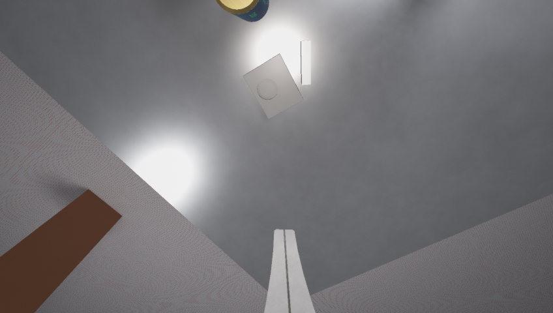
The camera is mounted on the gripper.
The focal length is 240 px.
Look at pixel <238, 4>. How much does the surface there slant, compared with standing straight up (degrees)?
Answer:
Approximately 90 degrees
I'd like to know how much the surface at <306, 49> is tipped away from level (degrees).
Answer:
Approximately 0 degrees
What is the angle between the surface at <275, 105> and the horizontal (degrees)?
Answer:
Approximately 0 degrees
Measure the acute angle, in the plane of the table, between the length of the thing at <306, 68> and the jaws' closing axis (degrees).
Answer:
Approximately 84 degrees
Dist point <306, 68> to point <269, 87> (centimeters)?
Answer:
Approximately 7.0 centimeters
